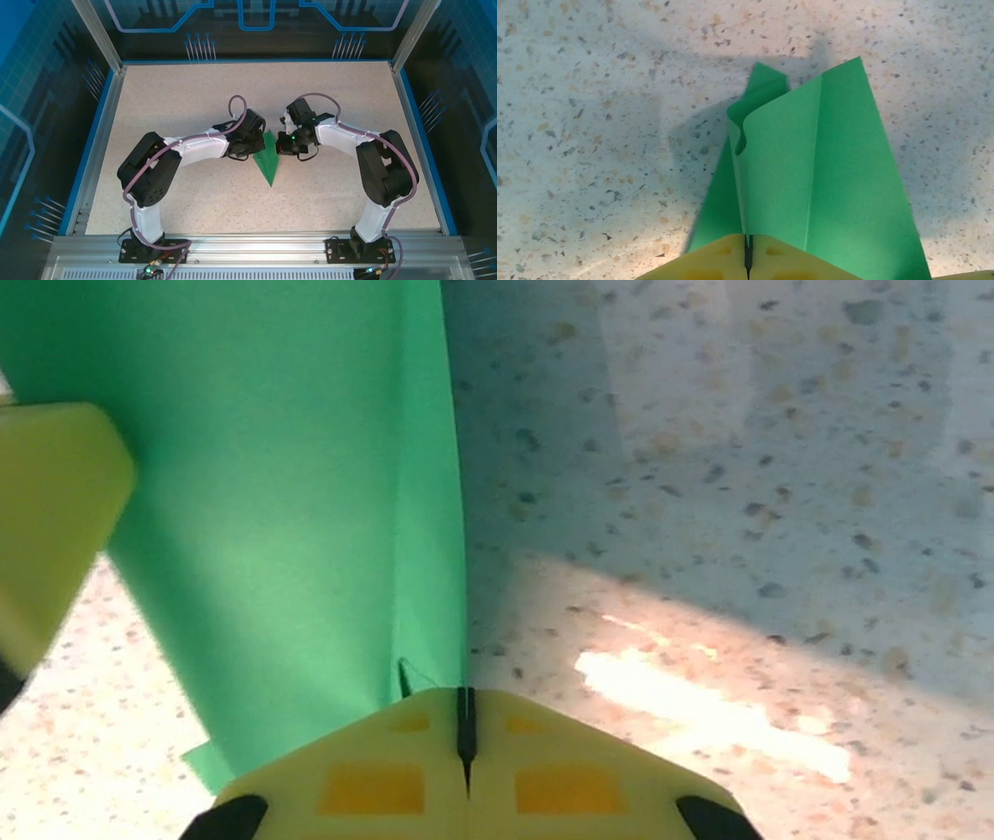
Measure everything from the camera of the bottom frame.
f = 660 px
- Along the hand's own axes, what displacement gets it to the paper plane near column 272, row 407?
- Left: 1.4in, up: 1.2in and forward: 1.8in.
